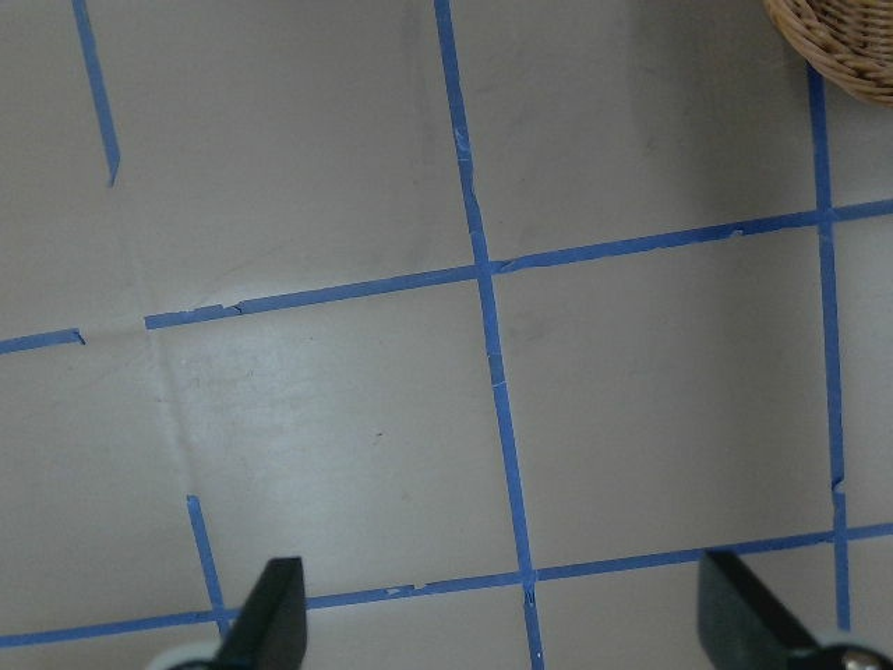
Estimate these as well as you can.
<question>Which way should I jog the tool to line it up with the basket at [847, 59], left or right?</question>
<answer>Confirmed: right.</answer>
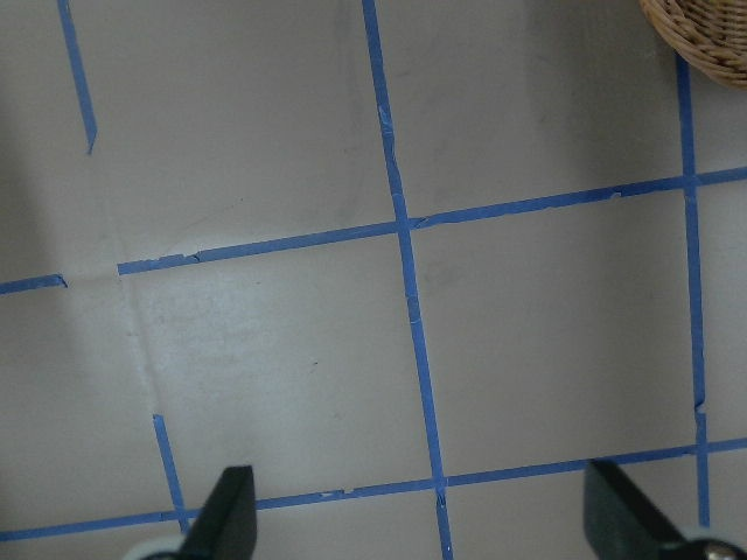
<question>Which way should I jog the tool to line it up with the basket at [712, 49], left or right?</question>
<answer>Confirmed: right.</answer>
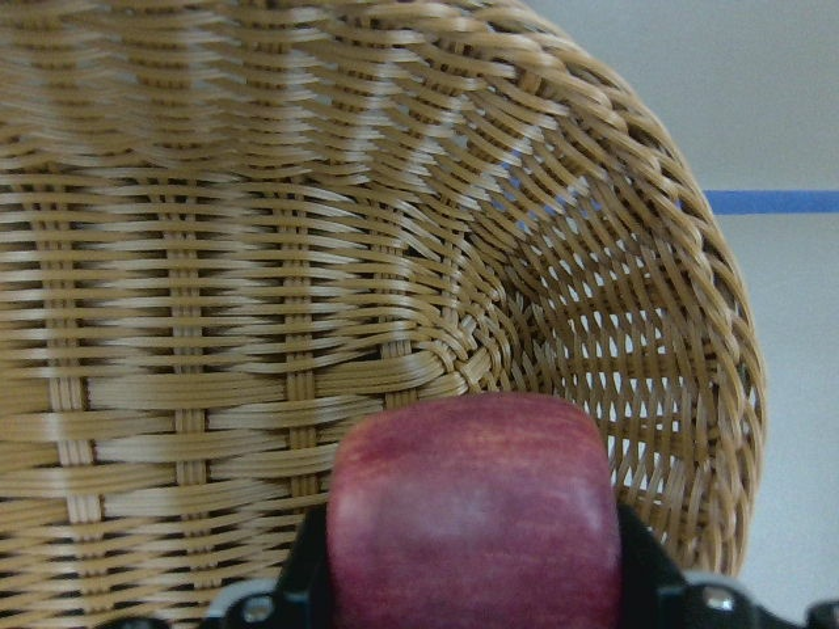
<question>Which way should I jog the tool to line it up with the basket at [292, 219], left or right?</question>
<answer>Confirmed: left.</answer>
